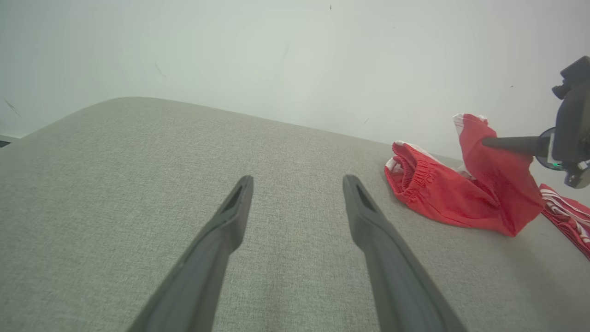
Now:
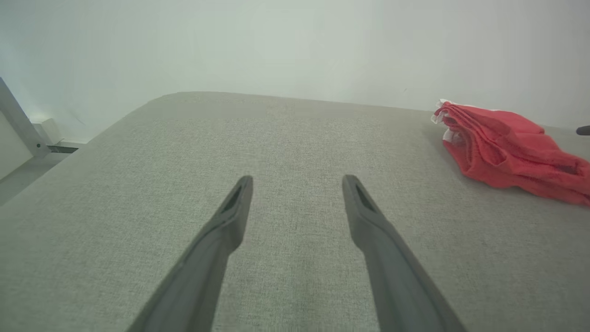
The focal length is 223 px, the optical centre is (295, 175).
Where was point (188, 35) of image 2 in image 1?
[152, 40]
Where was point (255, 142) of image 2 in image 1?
[206, 154]
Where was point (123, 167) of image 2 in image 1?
[56, 169]
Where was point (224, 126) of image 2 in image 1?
[176, 135]
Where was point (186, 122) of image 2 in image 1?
[136, 128]
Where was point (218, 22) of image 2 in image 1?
[184, 32]
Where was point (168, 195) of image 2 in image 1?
[101, 203]
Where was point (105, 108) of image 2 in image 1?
[49, 102]
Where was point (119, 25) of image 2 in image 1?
[77, 19]
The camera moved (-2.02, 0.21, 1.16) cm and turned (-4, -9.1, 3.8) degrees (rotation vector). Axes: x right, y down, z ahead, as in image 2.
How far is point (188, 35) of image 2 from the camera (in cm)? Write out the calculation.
In image 1: (152, 40)
Lens distortion: small
With the camera's turn undone = (152, 40) rotated by (4, 9.1, -3.8) degrees = (185, 39)
Parallax in y = 39 - 35 = 4 px, too small to triangulate
Estimated depth ≈ 55.0 cm
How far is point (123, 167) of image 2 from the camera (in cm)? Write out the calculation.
In image 1: (56, 169)
Lens distortion: too large to triangulate
Estimated depth ≈ 25.9 cm
